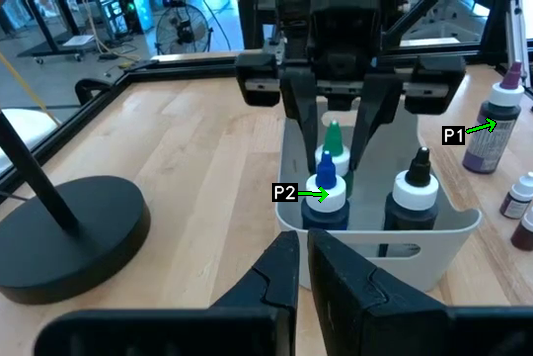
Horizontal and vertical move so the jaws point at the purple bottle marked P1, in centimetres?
Right 21.8cm, then up 0.1cm.

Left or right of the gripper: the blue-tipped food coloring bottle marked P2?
Right.

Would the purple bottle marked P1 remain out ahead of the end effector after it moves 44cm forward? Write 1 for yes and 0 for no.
0

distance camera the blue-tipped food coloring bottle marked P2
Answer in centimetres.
21.1cm.

